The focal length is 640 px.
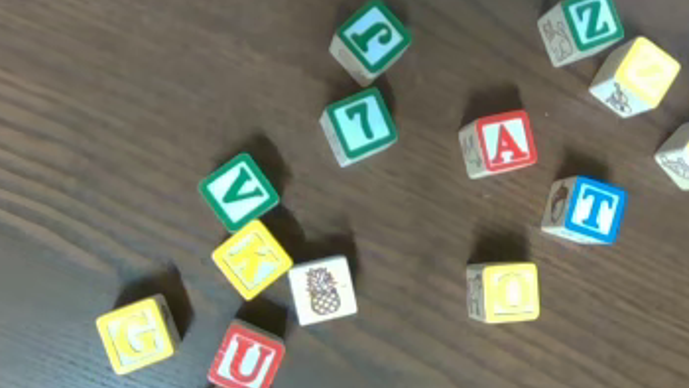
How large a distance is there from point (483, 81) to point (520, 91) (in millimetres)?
23

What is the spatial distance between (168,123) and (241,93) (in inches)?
1.68

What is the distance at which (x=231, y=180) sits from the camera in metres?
0.32

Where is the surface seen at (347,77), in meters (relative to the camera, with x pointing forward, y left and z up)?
(0.365, -0.002, 0.065)

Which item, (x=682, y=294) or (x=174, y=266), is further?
(x=682, y=294)

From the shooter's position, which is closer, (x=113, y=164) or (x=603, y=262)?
(x=113, y=164)

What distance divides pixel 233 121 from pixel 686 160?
25.4cm

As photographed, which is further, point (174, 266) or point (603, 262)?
point (603, 262)

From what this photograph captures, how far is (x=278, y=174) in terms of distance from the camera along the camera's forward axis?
0.35m

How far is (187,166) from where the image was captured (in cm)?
34.9

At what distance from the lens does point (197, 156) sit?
0.35m

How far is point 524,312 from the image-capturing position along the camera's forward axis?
13.21 inches

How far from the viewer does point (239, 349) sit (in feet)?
1.03

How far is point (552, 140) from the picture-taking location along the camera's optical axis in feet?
1.24

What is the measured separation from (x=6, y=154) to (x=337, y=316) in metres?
0.19

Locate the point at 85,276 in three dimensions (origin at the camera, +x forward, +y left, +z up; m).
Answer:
(0.337, 0.137, -0.044)

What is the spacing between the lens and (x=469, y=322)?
14.23 inches

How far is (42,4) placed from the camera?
0.35 m

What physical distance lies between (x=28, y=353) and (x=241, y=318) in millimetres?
112

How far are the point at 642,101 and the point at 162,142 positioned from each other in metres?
0.27

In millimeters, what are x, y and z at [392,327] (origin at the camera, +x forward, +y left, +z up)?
(355, -27, -75)
